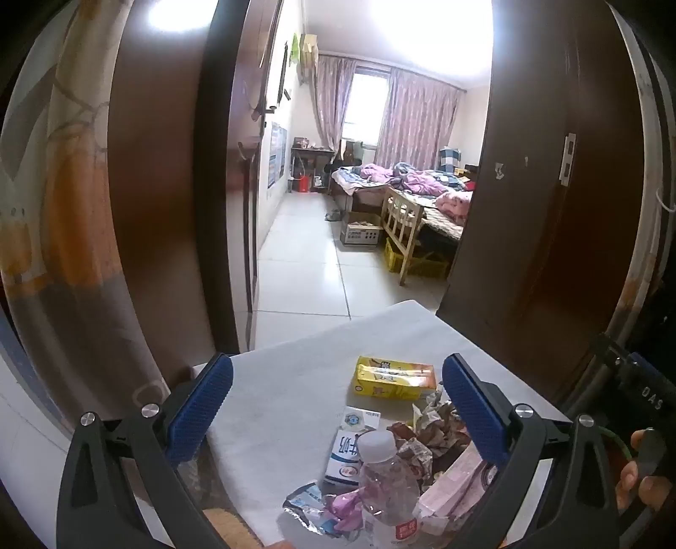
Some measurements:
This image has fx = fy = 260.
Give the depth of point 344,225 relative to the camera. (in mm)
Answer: About 2128 millimetres.
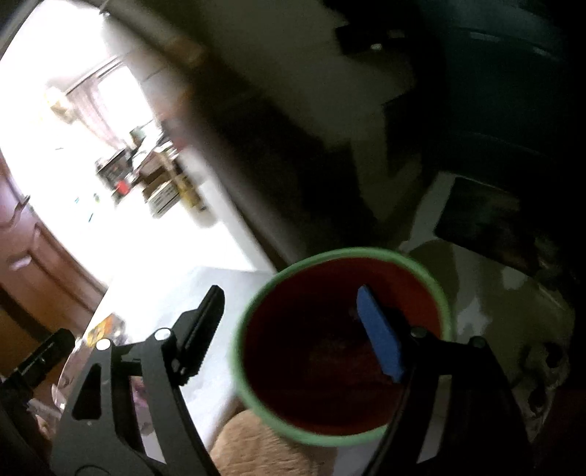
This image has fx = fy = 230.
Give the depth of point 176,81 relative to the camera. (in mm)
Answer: About 181 millimetres.
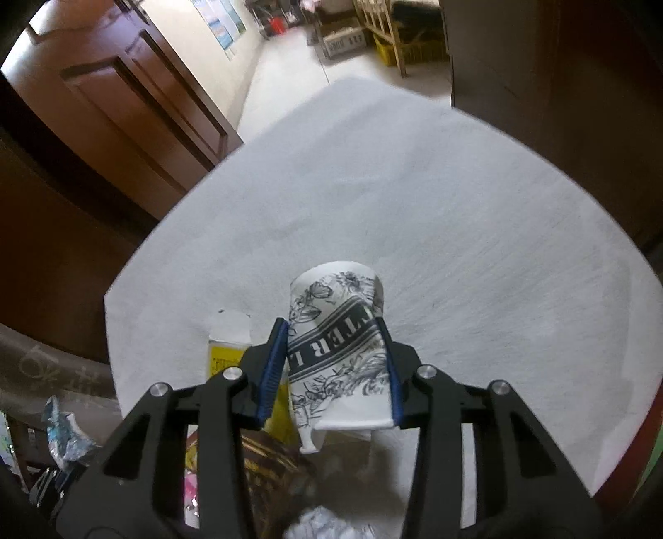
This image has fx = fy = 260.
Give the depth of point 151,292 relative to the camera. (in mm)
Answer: About 251 millimetres.
